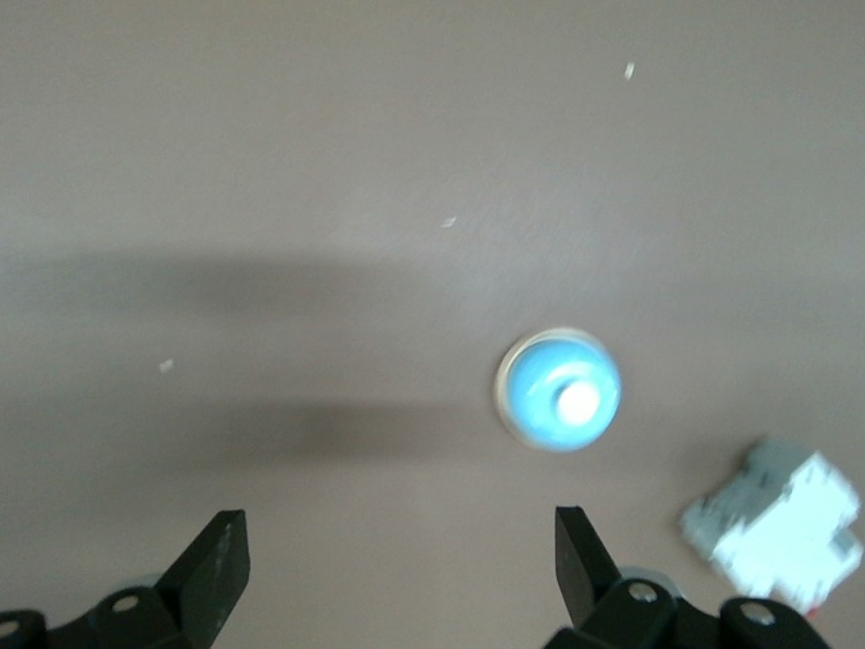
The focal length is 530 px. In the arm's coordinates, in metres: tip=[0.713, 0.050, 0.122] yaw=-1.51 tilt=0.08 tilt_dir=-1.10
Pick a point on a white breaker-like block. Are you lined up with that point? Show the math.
White breaker-like block: at (773, 526)
Where the gripper would land: (396, 416)
Error right in the picture ≈ 0.200 m
Error up in the picture ≈ -0.058 m
Picture right, in the arm's axes = (cos(yaw), sin(yaw)) = (cos(-1.51), sin(-1.51)) = (0.061, -0.998)
Picture up, in the arm's axes = (-sin(yaw), cos(yaw)) = (0.998, 0.061)
Move = error right · picture right + error up · picture up = 0.200 · (0.061, -0.998) + (-0.058) · (0.998, 0.061) = (-0.046, -0.203) m
New position = tip + move = (0.713, 0.050) + (-0.046, -0.203) = (0.667, -0.153) m
Distance to move = √((-0.046)² + (-0.203)²) = 0.208 m
Lined up (within 0.02 m)? 0.208 ≥ 0.02, so no
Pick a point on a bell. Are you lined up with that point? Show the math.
Bell: at (560, 392)
Where the gripper would land: (396, 416)
Error right in the picture ≈ 0.079 m
Error up in the picture ≈ 0.019 m
Picture right, in the arm's axes = (cos(yaw), sin(yaw)) = (cos(-1.51), sin(-1.51)) = (0.061, -0.998)
Picture up, in the arm's axes = (-sin(yaw), cos(yaw)) = (0.998, 0.061)
Move = error right · picture right + error up · picture up = 0.079 · (0.061, -0.998) + 0.019 · (0.998, 0.061) = (0.024, -0.078) m
New position = tip + move = (0.713, 0.050) + (0.024, -0.078) = (0.737, -0.028) m
Distance to move = √(0.024² + (-0.078)²) = 0.082 m
Lined up (within 0.02 m)? 0.082 ≥ 0.02, so no
